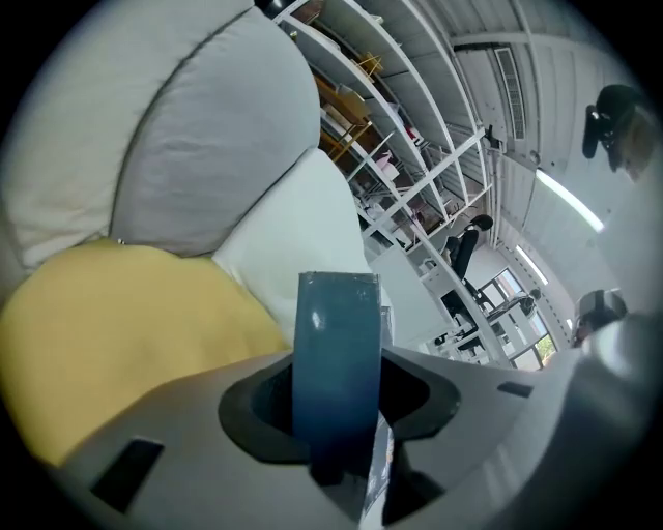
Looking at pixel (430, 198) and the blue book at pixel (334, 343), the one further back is pixel (430, 198).
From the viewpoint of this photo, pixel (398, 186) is 2.07 meters away.
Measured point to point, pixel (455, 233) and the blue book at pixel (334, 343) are 3.29 meters apart.
